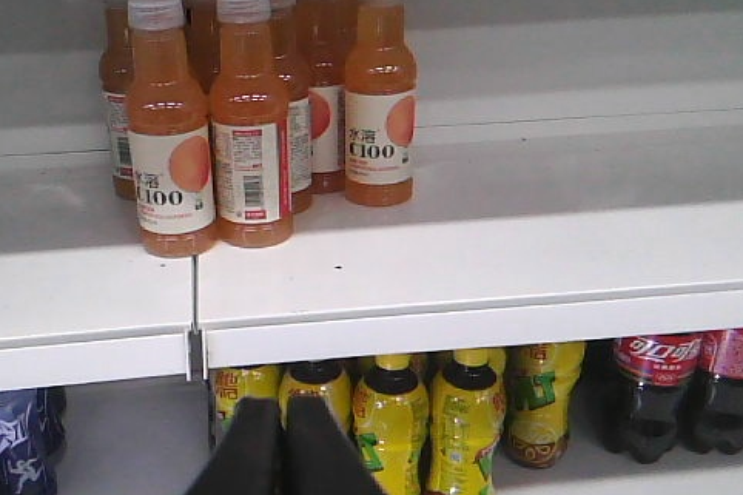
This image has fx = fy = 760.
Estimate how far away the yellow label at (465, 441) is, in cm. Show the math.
Actual size ~ 5.6 cm
Endpoints: (431, 439), (496, 443)
Size in pixels = sqrt((496 - 431)**2 + (443 - 439)**2) = 65 px
Distance = focal length * actual size / size in pixels = 760 * 5.6 / 65 = 65.5 cm
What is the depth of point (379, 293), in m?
0.56
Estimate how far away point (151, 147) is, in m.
0.58
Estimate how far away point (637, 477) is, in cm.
79.5
